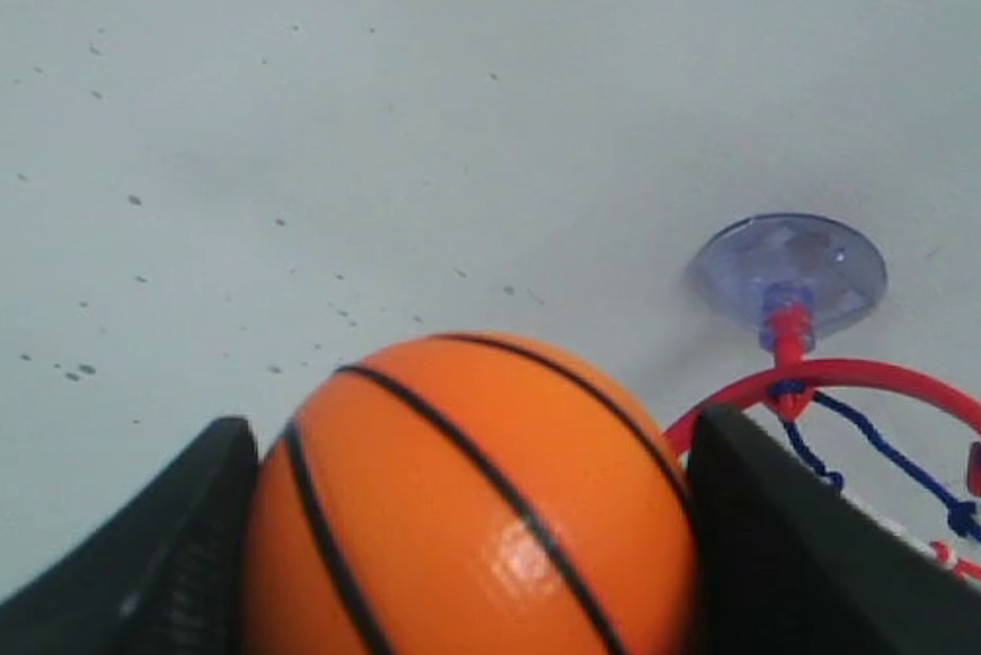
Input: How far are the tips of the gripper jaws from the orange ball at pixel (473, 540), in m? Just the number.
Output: 0.022
